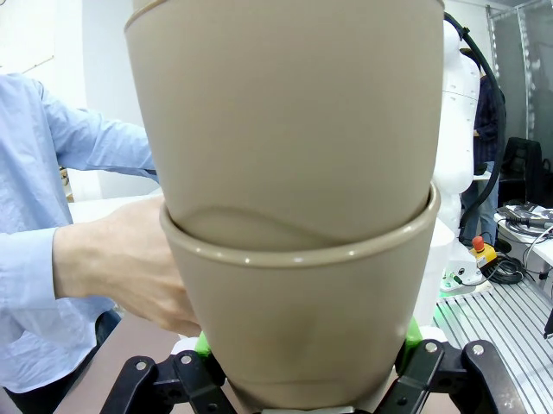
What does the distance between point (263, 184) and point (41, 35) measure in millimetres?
4505

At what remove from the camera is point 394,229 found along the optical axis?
0.222ft

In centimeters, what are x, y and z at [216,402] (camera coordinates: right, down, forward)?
(-1.8, 5.6, 7.9)

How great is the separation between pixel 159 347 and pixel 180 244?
0.53 meters

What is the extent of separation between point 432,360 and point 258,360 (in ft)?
0.19

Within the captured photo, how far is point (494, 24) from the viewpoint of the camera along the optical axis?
2419 mm

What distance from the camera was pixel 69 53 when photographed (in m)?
1.48

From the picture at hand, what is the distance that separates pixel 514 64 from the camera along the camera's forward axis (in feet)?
7.65

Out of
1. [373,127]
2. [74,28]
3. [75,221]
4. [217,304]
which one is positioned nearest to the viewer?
[373,127]

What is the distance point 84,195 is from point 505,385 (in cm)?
206.1

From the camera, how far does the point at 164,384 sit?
0.09 meters

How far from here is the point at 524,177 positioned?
6.757 ft

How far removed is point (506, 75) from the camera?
2494mm

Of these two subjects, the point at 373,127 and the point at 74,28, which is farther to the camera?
the point at 74,28

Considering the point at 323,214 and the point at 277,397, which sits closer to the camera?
the point at 323,214

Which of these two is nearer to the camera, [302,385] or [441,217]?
[302,385]

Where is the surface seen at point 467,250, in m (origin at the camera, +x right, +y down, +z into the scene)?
(0.570, 0.111, 0.817)

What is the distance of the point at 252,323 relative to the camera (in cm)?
7.5

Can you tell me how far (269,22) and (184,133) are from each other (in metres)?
0.03

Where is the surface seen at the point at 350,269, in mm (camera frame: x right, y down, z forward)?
(16, 12, 65)

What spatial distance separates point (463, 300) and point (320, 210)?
2.892ft

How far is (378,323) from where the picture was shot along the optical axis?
3.07 inches

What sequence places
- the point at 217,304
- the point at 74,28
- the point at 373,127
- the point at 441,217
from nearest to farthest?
the point at 373,127 < the point at 217,304 < the point at 441,217 < the point at 74,28
